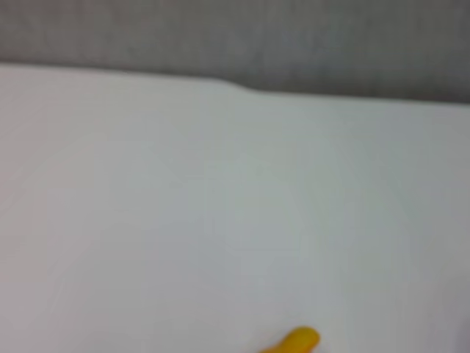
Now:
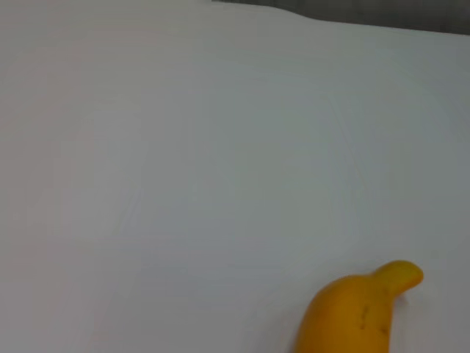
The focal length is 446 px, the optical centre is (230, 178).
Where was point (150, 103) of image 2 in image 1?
[99, 186]
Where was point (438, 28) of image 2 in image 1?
[365, 92]
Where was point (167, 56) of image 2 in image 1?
[115, 135]
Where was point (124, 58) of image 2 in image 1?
[74, 139]
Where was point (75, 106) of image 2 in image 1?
[26, 194]
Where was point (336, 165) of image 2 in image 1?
[269, 241]
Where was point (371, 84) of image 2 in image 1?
[301, 155]
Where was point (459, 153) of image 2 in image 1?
[376, 222]
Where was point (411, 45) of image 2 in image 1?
[339, 113]
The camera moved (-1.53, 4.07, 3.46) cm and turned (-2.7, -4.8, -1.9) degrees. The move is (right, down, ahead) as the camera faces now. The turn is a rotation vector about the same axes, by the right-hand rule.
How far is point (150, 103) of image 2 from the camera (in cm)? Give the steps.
Same point in image 1: (99, 186)
Lens distortion: small
With the camera's turn undone = (99, 186) rotated by (2.7, 4.8, 1.9) degrees = (139, 161)
Shift in y = 161 - 103 = 58 px
Pixels from centre = 161 - 178 = -17 px
Depth = (focal length · move down - pixels from centre · move ahead) / shift = (446 · 4.07 - (-17) · 3.46) / 58 = (1815.22 - (-58.82)) / 58 = 1874.04 / 58 = 32.3 cm
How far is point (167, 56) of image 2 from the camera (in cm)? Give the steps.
Same point in image 1: (115, 135)
Lens distortion: small
With the camera's turn undone = (115, 135) rotated by (2.7, 4.8, 1.9) degrees = (155, 111)
Shift in y = 111 - 56 = 55 px
Pixels from centre = 111 - 178 = -67 px
Depth = (focal length · move down - pixels from centre · move ahead) / shift = (446 · 4.07 - (-67) · 3.46) / 55 = (1815.22 - (-231.82)) / 55 = 2047.04 / 55 = 37.2 cm
